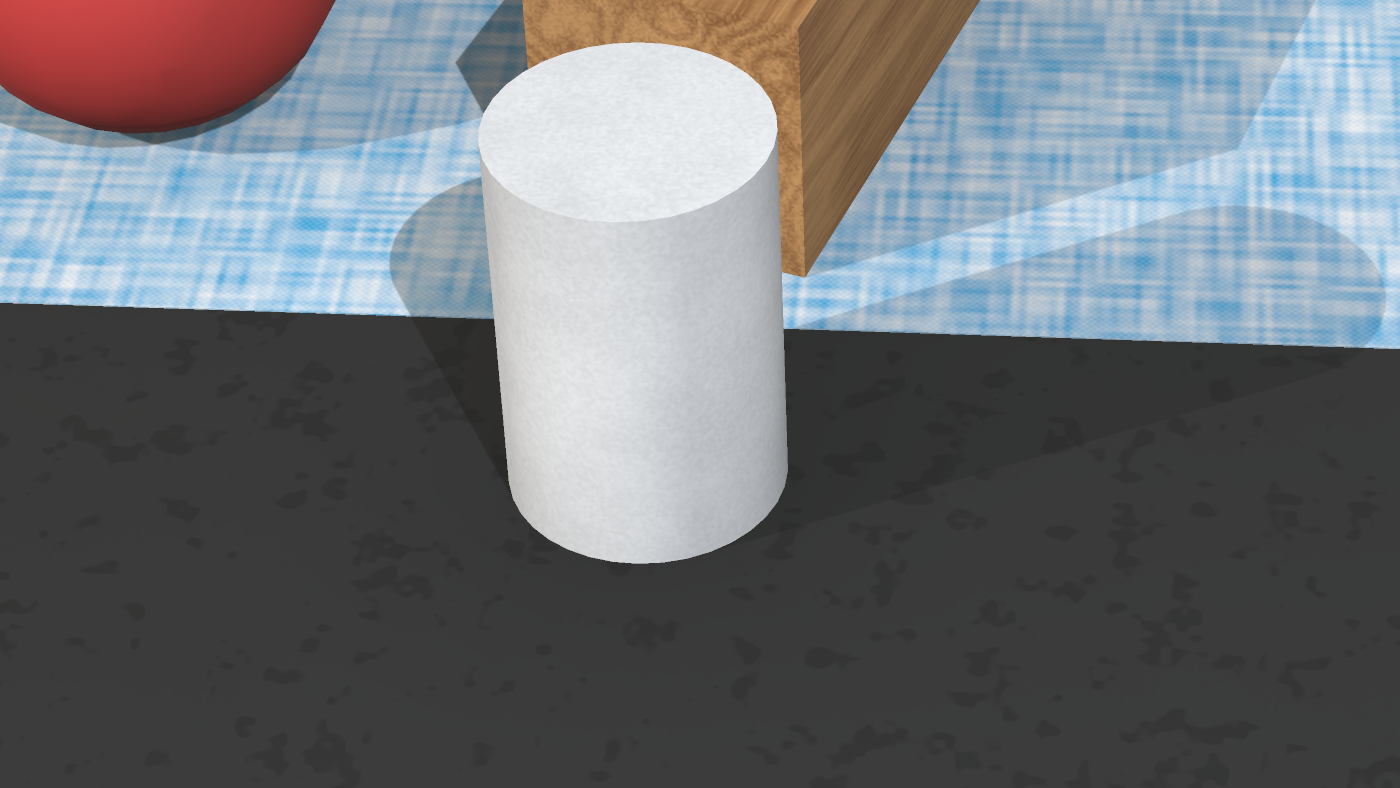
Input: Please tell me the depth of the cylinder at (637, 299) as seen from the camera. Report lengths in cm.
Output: 51.7 centimetres.
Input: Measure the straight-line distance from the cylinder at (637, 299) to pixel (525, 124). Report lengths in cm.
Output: 2.8 centimetres.
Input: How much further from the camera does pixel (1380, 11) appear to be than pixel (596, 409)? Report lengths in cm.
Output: 10.7 centimetres.
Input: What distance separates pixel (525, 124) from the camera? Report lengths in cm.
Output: 52.6 centimetres.
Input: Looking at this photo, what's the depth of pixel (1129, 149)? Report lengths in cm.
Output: 61.2 centimetres.
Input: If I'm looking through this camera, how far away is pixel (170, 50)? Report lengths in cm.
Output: 59.3 centimetres.
